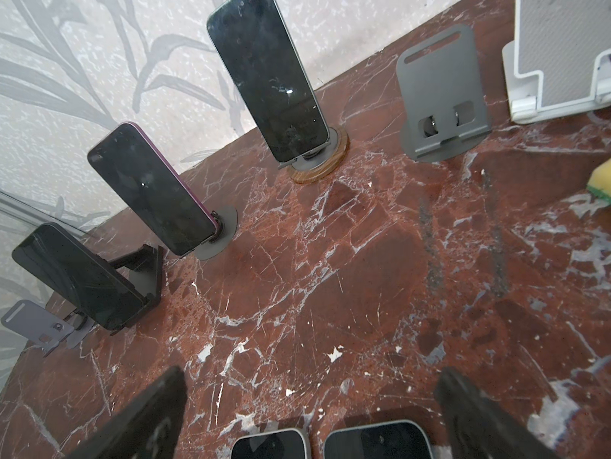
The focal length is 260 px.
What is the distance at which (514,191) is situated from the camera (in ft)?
0.673

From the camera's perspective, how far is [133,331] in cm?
37.6

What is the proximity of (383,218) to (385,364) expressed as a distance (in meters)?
0.122

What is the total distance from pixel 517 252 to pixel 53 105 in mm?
732

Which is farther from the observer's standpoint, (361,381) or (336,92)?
(336,92)

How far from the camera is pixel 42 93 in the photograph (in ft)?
1.548

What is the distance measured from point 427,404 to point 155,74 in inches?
22.68

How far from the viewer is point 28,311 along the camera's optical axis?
398mm

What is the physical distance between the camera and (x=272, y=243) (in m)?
0.317

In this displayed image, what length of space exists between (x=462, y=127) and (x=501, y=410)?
8.52 inches

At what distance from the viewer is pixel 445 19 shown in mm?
357

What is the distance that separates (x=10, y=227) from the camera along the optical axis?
647 mm

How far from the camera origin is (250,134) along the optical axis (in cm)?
48.6

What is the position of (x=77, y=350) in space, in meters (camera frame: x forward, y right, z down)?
(0.431, -0.379, 0.189)

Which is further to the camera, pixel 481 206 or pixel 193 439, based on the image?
pixel 193 439

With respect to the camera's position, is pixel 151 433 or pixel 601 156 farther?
pixel 601 156

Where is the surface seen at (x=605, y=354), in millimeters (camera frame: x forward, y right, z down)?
(141, 166, 65)

